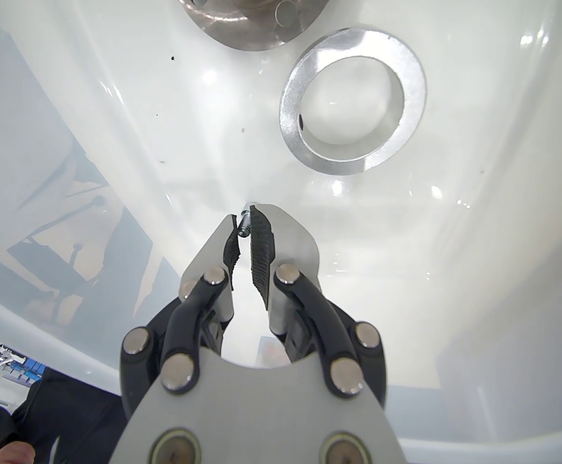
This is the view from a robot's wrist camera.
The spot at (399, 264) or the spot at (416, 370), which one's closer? spot at (399, 264)
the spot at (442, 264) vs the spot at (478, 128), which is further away spot at (442, 264)
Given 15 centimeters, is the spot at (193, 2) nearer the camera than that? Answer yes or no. yes
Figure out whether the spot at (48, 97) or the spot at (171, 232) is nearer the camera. spot at (48, 97)
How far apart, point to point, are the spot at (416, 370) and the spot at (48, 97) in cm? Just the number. 43.2
